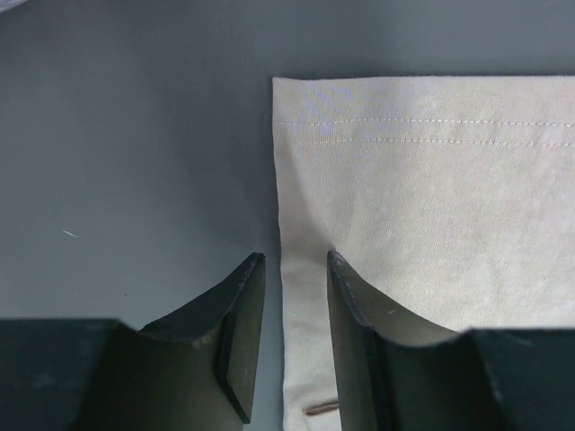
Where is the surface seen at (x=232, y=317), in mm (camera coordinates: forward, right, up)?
(82, -14, -24)

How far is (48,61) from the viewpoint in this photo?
13.6cm

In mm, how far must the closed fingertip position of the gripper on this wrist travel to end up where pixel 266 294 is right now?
26

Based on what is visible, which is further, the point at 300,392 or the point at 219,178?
the point at 300,392

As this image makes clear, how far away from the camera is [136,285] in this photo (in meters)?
0.172

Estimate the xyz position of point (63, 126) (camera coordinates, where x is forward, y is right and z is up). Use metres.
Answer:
(0.146, -0.096, 0.038)

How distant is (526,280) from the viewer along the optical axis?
0.141 m

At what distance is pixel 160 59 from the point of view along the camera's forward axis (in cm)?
13.0

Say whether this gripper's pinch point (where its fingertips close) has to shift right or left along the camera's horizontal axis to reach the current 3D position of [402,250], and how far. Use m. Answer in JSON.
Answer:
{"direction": "right", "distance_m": 0.045}

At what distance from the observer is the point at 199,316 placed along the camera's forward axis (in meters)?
0.083

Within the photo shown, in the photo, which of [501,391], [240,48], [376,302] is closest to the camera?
[501,391]

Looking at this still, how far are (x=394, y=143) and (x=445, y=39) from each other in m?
0.036

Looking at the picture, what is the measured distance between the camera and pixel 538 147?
122 millimetres

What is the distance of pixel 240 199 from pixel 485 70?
100mm

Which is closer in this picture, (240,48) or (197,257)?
(240,48)

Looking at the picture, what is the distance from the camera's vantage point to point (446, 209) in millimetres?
135

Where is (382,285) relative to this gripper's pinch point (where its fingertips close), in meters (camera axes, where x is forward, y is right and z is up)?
(0.003, 0.038, -0.011)

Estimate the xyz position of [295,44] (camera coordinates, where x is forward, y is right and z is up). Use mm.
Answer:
(121, 1, 60)

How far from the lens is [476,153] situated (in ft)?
0.412

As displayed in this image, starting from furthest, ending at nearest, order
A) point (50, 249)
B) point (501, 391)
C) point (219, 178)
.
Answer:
point (50, 249) → point (219, 178) → point (501, 391)

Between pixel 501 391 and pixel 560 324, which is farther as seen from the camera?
pixel 560 324

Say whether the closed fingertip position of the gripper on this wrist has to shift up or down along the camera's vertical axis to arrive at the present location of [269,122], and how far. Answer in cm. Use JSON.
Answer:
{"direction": "up", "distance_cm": 5.5}

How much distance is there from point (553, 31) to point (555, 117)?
2.7 centimetres

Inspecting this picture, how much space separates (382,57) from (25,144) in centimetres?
15.2

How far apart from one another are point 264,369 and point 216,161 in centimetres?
11.1

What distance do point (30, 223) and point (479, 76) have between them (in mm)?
202

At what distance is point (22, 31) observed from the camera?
0.436ft
